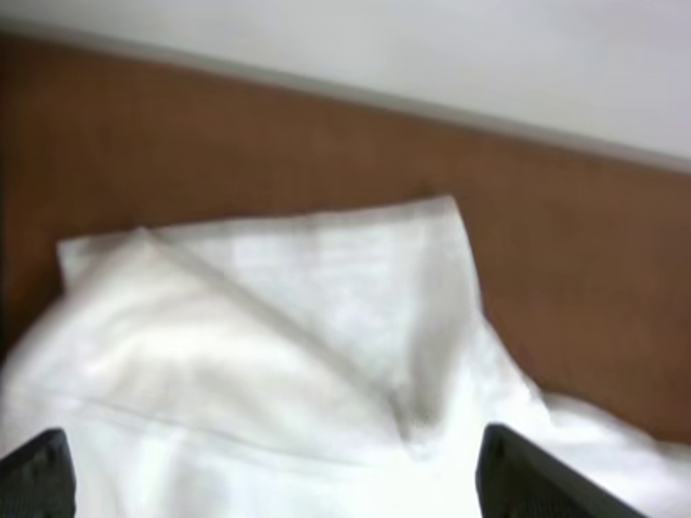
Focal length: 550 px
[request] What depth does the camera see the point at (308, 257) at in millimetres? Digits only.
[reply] 246
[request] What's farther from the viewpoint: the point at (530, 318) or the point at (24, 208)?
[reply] point at (530, 318)
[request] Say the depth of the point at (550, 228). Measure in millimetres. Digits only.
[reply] 282
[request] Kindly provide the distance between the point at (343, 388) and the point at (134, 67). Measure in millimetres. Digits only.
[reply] 169
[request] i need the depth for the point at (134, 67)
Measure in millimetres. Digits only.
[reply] 238
